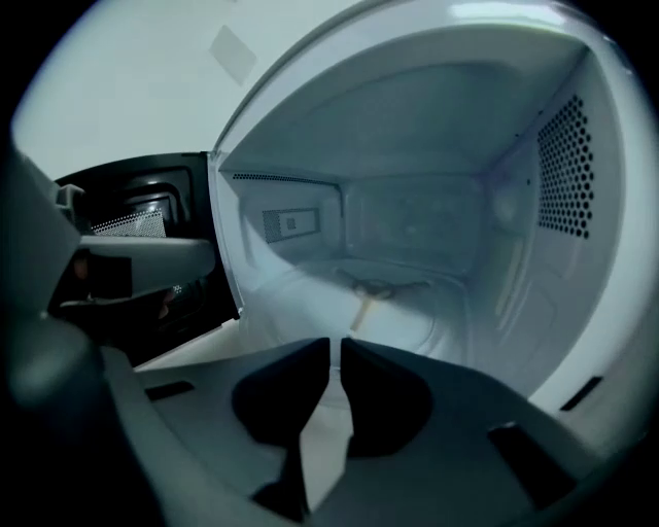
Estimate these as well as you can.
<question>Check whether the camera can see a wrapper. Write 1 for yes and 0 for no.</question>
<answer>0</answer>
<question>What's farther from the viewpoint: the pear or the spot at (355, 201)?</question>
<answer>No pear visible.</answer>
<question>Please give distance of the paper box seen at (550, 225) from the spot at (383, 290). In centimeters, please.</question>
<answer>Not in this picture.</answer>
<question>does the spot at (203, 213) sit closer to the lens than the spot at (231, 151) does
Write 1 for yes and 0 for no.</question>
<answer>0</answer>
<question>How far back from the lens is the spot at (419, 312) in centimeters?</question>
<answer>16.8</answer>
